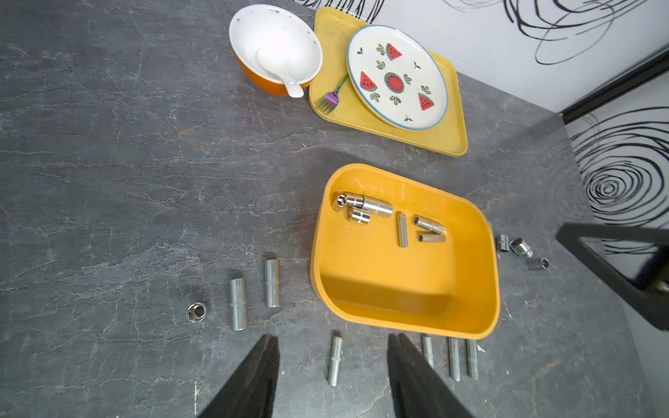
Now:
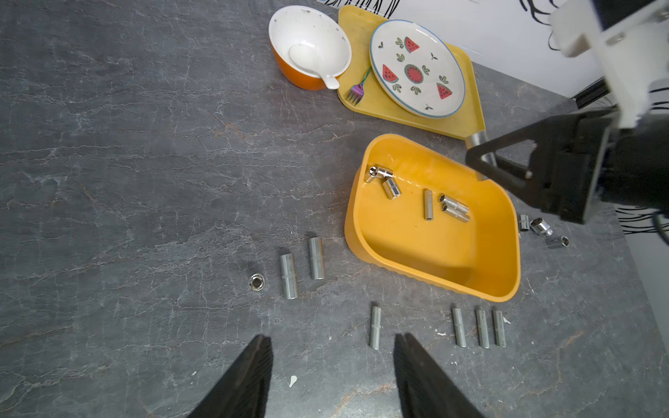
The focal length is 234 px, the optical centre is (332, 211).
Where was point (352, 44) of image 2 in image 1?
[325, 49]
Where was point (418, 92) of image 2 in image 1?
[398, 102]
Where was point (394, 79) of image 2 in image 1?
[372, 88]
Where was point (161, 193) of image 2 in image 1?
[94, 207]
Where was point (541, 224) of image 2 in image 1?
[522, 244]
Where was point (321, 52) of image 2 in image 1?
[291, 56]
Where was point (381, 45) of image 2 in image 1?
[360, 51]
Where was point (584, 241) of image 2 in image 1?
[565, 262]
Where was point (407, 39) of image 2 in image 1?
[389, 45]
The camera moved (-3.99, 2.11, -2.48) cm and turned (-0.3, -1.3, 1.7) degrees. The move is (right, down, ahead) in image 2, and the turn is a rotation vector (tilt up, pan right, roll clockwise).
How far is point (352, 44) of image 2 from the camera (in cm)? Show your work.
Same point in image 1: (325, 49)
Lens distortion: small, but non-square pixels can throw off triangulation
Depth ≈ 42.1 cm
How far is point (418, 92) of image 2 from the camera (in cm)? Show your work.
Same point in image 1: (398, 102)
Lens distortion: small, but non-square pixels can throw off triangulation
Depth ≈ 43.2 cm
